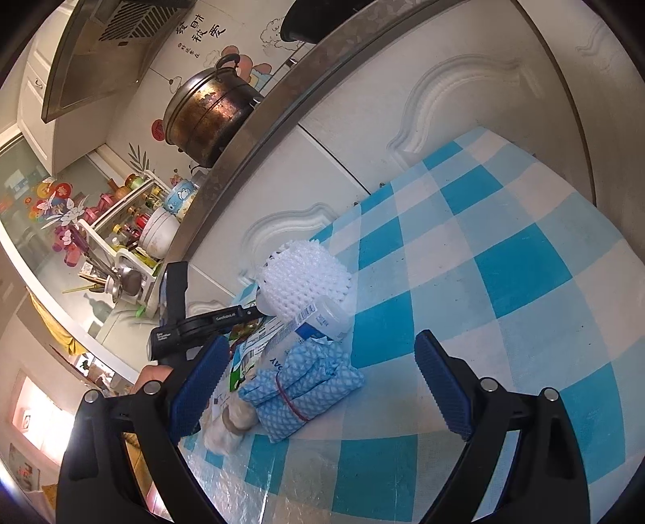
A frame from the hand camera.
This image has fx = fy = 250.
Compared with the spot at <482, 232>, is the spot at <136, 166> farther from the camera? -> yes
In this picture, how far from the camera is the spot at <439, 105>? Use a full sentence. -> The camera depth at the spot at <439, 105> is 25.6 centimetres.
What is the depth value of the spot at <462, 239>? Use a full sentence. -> Looking through the camera, the spot at <462, 239> is about 17.5 centimetres away.
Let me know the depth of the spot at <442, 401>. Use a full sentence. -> Along the camera's viewing axis, the spot at <442, 401> is 7.7 centimetres out.
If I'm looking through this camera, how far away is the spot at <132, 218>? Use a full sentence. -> As far as I can tell, the spot at <132, 218> is 66.9 centimetres from the camera.
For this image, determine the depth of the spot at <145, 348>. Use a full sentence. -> The spot at <145, 348> has a depth from the camera of 72.0 centimetres.
